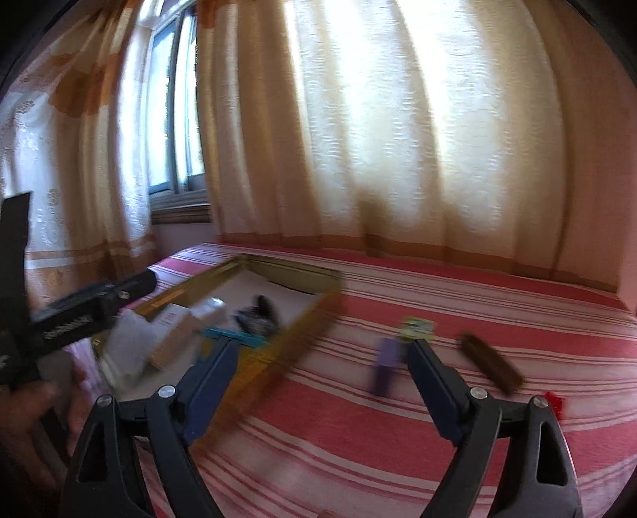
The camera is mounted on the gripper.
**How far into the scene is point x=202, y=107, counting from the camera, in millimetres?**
475 mm

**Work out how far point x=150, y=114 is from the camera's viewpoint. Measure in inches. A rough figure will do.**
26 in

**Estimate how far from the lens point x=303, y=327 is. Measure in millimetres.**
229 mm

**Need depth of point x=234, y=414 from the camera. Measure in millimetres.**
159 mm

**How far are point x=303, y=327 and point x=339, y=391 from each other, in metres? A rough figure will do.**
0.07 m

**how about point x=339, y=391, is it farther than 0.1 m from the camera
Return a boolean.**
true

